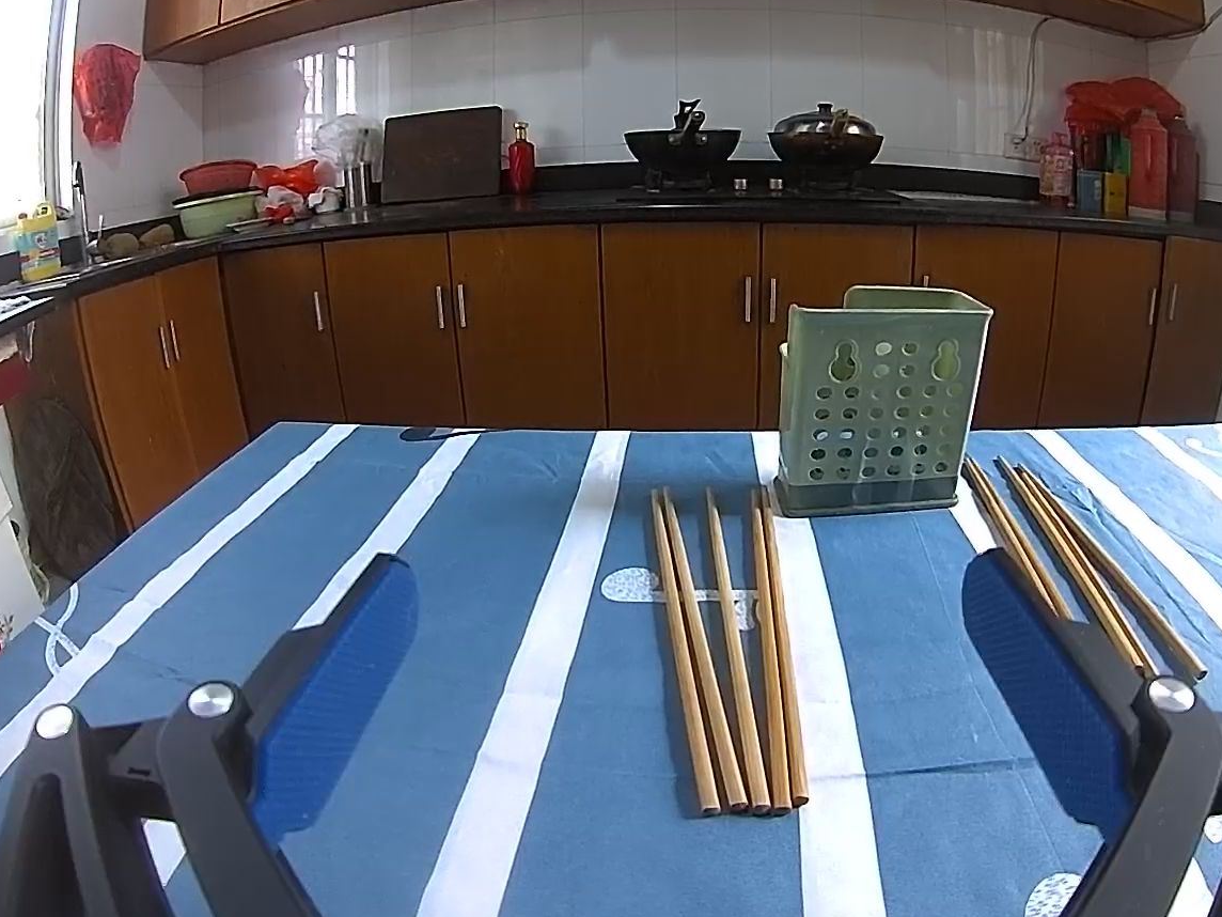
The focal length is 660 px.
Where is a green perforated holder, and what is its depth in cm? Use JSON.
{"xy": [874, 408], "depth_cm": 40.6}
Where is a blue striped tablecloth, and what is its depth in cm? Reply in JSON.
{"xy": [484, 750], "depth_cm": 23.3}
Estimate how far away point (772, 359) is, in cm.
158.7
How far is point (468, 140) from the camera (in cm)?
189.4
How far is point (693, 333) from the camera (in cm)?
156.7
